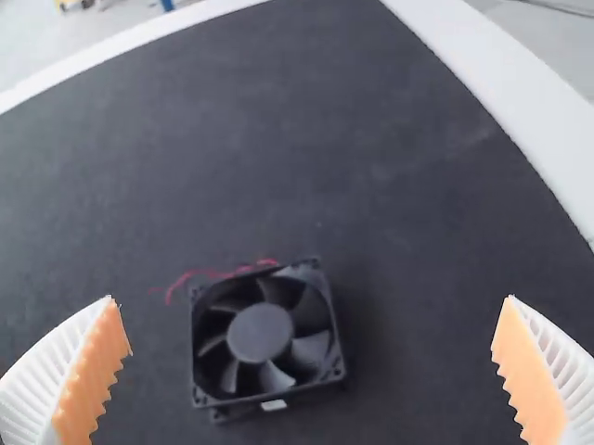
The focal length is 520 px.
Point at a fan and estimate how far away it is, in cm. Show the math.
Location: (266, 340)
Opposite edges: (193, 352), (334, 326)
Span in pixels = √((334 - 193)² + (352 - 326)²) = 143 px
Physical span ≈ 8.9 cm
Distance = focal length · physical span / span in pixels = 520 · 8.9 / 143 = 32.4 cm
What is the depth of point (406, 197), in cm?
40.3
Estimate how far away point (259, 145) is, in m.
0.497
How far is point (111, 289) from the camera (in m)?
0.410
